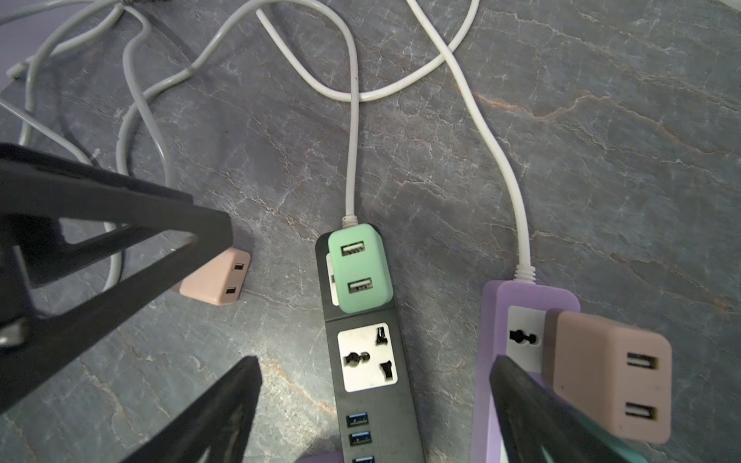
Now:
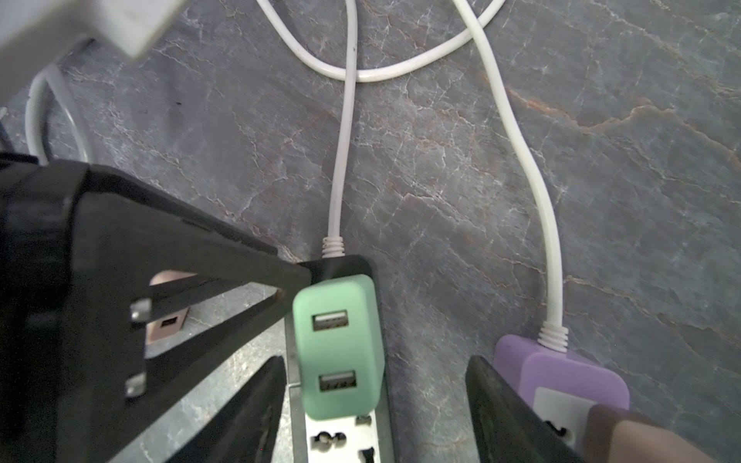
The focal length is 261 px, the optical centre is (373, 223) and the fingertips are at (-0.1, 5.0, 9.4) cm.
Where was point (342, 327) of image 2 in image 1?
[361, 251]
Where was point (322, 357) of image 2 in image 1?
[349, 272]
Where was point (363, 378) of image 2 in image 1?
[376, 283]
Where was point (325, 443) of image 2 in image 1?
[354, 361]
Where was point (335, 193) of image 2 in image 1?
[349, 184]
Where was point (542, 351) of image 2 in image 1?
[513, 281]
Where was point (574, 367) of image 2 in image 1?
[536, 288]
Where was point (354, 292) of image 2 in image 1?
[368, 230]
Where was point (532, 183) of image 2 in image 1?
[498, 162]
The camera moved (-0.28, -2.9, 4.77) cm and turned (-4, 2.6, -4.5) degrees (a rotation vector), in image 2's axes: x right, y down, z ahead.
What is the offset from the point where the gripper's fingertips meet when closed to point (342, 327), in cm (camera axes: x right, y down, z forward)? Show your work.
Same point in image 1: (361, 251)
Lens distortion: small
Without the rotation = (361, 251) rotated by (4, -2.6, 4.5) degrees = (348, 231)
Shift in y = 231 - 327 = -96 px
Pixels from centre = 231 - 223 = 8 px
Depth = (focal length * move down - pixels from centre * move ahead) / shift = (261 * (-2.9) - 8 * 4.77) / (-96) = (-756.9 - 38.16) / (-96) = -795.06 / (-96) = 8.3 cm
Right of the camera ~ -1.0 cm
Down from the camera ~ 3.1 cm
Offset = (right, down, depth) - fingertips = (-1.0, 3.1, 8.3) - (-0.1, 5.0, 9.4) = (-0.9, -1.9, -1.1) cm
Between the fingers? no
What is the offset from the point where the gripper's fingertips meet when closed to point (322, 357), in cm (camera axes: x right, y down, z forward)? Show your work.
Same point in image 1: (349, 272)
Lens distortion: small
Without the rotation = (349, 272) rotated by (4, -2.6, 4.5) degrees = (334, 251)
Shift in y = 251 - 357 = -106 px
Pixels from centre = 251 - 223 = 28 px
Depth = (focal length * move down - pixels from centre * move ahead) / shift = (261 * (-2.9) - 28 * 4.77) / (-106) = (-756.9 - 133.56) / (-106) = -890.46 / (-106) = 8.4 cm
Right of the camera ~ -1.7 cm
Down from the camera ~ 4.1 cm
Offset = (right, down, depth) - fingertips = (-1.7, 4.1, 8.4) - (-0.1, 5.0, 9.4) = (-1.6, -0.9, -1.0) cm
Between the fingers? maybe
